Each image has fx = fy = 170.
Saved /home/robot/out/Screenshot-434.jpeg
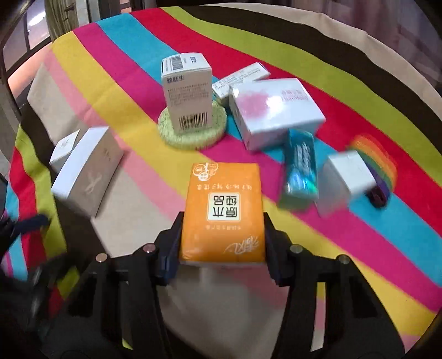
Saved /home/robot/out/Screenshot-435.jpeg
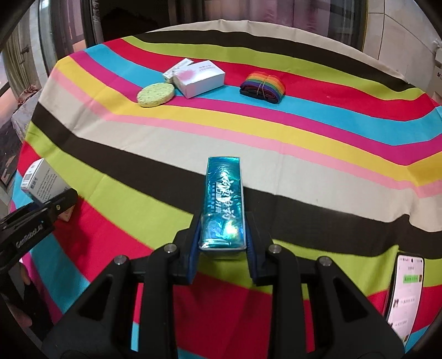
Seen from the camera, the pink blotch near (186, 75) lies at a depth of 0.280 metres.
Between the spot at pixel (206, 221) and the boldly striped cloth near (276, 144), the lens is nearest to the spot at pixel (206, 221).
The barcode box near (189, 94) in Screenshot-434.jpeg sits 0.129 metres from the camera.
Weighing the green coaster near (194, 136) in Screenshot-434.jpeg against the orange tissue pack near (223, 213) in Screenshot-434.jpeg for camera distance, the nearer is the orange tissue pack.
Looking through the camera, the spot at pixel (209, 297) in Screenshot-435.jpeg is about 0.097 metres away.
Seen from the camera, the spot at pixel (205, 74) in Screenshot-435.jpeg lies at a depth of 0.282 metres.
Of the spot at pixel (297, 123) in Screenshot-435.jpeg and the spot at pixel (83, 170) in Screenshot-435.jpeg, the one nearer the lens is the spot at pixel (83, 170) in Screenshot-435.jpeg.
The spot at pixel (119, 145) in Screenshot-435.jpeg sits 0.208 metres from the camera.
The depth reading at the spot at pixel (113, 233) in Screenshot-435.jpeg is 0.127 metres.
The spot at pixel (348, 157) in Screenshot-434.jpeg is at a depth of 0.113 metres.
